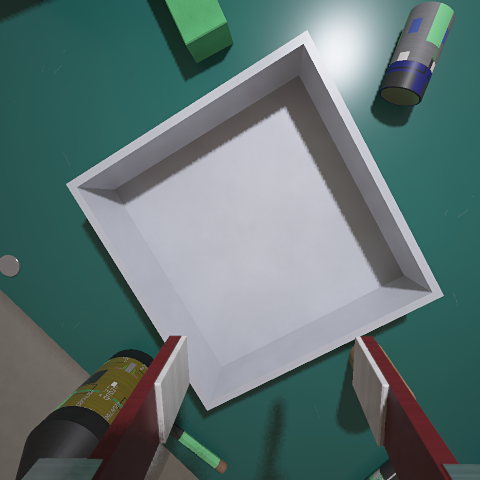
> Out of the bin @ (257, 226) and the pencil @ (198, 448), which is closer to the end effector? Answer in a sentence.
Closer one's the bin.
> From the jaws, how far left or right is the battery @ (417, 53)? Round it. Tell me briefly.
Looks like 11 centimeters to the right.
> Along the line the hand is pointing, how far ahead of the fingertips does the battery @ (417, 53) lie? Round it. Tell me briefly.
About 12 centimeters.
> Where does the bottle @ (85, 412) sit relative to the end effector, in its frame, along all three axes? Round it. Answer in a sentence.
Move 13 centimeters to the left, 9 centimeters down and 6 centimeters forward.
